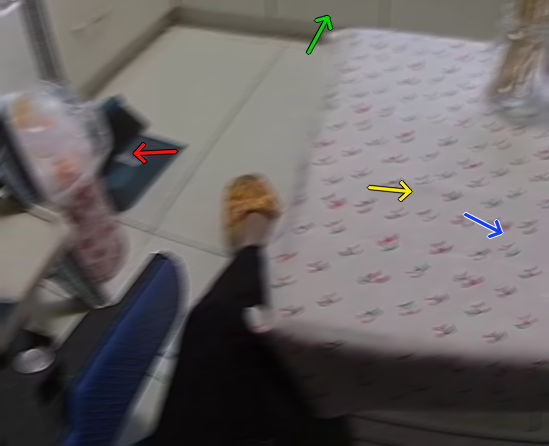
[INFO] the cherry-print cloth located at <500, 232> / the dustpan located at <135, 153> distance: 887 millimetres.
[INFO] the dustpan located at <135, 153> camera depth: 1109 millimetres.
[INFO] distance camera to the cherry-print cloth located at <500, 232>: 423 millimetres.
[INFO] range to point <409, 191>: 468 millimetres.
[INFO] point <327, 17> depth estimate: 1408 millimetres.
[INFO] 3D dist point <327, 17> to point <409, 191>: 1116 millimetres.
